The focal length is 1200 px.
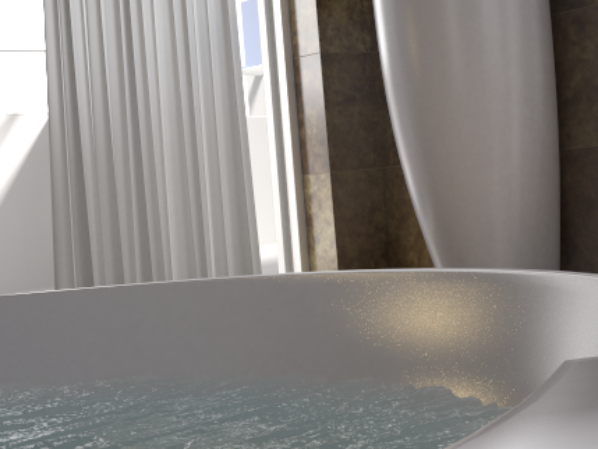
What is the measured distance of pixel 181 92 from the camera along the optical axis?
326 cm

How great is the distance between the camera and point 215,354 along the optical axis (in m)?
1.75

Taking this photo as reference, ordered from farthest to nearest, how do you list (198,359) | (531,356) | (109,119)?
(109,119), (198,359), (531,356)

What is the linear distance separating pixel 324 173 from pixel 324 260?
10.1 inches

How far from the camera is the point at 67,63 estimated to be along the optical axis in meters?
3.04

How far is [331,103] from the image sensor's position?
3.60 m

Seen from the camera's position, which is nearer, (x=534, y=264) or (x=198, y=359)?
(x=198, y=359)

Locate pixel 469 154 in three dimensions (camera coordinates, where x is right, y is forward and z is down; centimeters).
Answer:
(41, 288, -17)

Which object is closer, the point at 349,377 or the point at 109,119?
the point at 349,377

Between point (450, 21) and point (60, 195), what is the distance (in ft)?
3.38

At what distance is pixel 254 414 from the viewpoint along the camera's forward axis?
1423 mm

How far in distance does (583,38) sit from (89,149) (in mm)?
1274

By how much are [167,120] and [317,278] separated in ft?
5.26

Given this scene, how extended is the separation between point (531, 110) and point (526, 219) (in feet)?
0.88

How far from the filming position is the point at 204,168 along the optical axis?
10.8 feet

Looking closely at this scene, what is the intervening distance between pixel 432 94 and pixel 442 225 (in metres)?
0.32

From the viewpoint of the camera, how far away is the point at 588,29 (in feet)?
9.82

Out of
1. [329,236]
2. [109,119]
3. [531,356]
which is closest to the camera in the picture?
[531,356]

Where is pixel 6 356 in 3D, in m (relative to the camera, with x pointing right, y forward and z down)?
(-0.42, 1.87, 0.18)

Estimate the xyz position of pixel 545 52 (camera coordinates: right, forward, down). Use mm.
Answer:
(611, 2934, -424)

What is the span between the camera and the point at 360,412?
1.37m

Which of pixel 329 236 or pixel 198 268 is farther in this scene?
pixel 329 236

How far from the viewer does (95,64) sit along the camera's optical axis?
10.1ft
